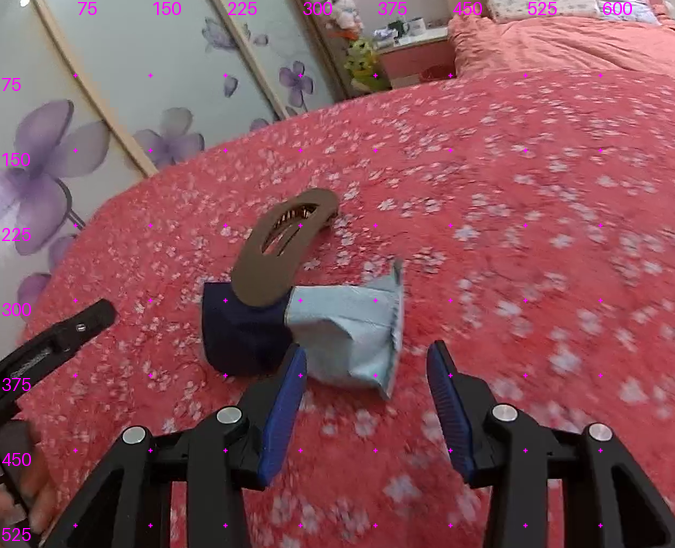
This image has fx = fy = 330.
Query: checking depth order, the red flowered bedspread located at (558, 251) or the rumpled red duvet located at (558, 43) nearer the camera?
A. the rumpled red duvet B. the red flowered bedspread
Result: B.
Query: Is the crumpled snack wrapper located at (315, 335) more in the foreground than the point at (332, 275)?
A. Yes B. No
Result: A.
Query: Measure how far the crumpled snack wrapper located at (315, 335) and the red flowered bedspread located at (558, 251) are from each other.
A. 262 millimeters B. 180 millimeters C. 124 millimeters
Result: C.
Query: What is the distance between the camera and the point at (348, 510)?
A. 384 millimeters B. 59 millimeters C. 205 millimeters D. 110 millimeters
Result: D.
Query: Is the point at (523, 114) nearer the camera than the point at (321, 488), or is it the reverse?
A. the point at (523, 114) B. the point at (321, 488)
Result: B.
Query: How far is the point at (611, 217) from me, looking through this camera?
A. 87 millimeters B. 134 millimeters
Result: B.
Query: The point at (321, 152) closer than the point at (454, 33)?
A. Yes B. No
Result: A.
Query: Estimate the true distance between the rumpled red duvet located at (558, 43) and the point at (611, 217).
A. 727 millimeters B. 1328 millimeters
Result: B.
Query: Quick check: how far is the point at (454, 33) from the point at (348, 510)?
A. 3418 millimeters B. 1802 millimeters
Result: B.
